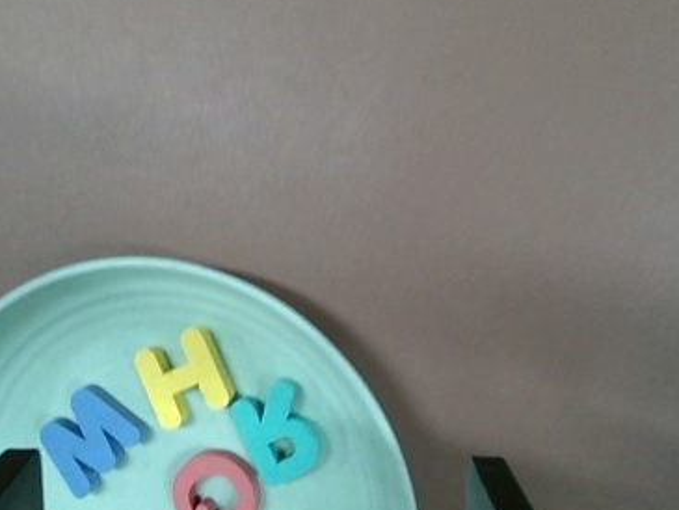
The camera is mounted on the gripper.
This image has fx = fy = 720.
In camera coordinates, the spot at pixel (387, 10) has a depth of 26.4 cm.
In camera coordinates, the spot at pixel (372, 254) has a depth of 27.1 cm.
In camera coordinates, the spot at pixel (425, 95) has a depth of 26.4 cm.
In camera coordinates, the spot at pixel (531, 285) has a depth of 26.5 cm.
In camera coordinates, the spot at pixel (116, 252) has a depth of 28.4 cm.
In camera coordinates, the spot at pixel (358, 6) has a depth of 26.5 cm.
